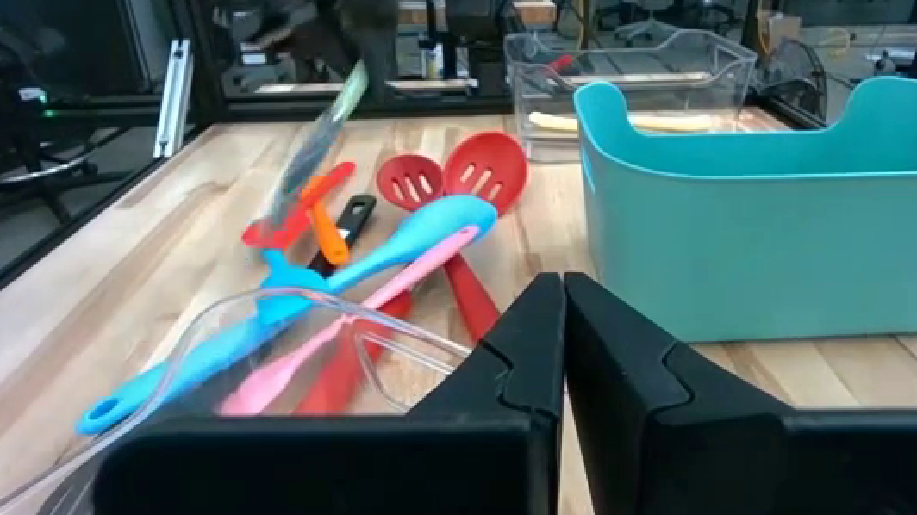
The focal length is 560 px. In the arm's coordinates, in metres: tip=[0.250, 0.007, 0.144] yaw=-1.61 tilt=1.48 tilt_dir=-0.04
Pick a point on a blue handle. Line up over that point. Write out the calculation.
Blue handle: pixel (230, 347)
Where the gripper would land: below the image
Offset right in the image: about -0.180 m
Offset up in the image: about 0.162 m
Image right, in the arm's axes = (cos(yaw), sin(yaw)) = (cos(-1.61), sin(-1.61)) = (-0.039, -0.999)
Image up, in the arm's axes = (-sin(yaw), cos(yaw)) = (0.999, -0.039)
Move = offset right * image right + offset up * image up = -0.180 * (-0.039, -0.999) + 0.162 * (0.999, -0.039) = (0.169, 0.174) m
New position = tip + move = (0.250, 0.007) + (0.169, 0.174) = (0.419, 0.181) m
Length of the move = sqrt(0.169^2 + 0.174^2) = 0.243 m
Lined up already (within 0.02 m)? 0.243 >= 0.02, so no
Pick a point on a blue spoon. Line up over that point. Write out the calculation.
Blue spoon: pixel (459, 210)
Where the gripper would land: below the image
Offset right in the image: about -0.058 m
Offset up in the image: about 0.276 m
Image right, in the arm's axes = (cos(yaw), sin(yaw)) = (cos(-1.61), sin(-1.61)) = (-0.039, -0.999)
Image up, in the arm's axes = (-sin(yaw), cos(yaw)) = (0.999, -0.039)
Move = offset right * image right + offset up * image up = -0.058 * (-0.039, -0.999) + 0.276 * (0.999, -0.039) = (0.278, 0.047) m
New position = tip + move = (0.250, 0.007) + (0.278, 0.047) = (0.528, 0.054) m
Length of the move = sqrt(0.278^2 + 0.047^2) = 0.282 m
Lined up already (within 0.02 m)? 0.282 >= 0.02, so no
